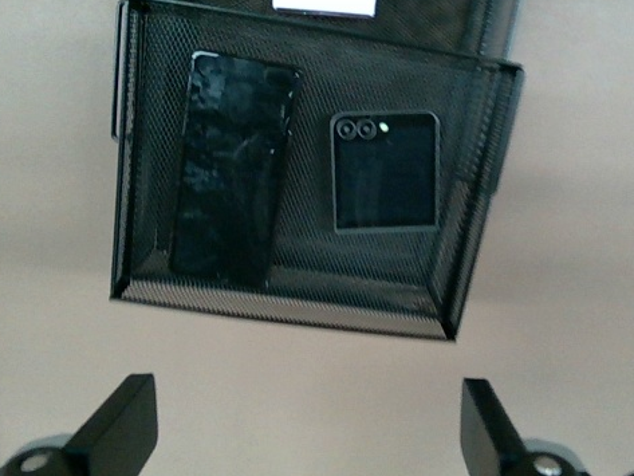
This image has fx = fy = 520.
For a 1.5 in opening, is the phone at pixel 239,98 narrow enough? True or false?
False

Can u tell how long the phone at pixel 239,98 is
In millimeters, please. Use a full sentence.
The object referred to as the phone at pixel 239,98 is roughly 154 mm long.

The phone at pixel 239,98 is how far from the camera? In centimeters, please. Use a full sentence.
The camera is separated from the phone at pixel 239,98 by 33.9 cm.

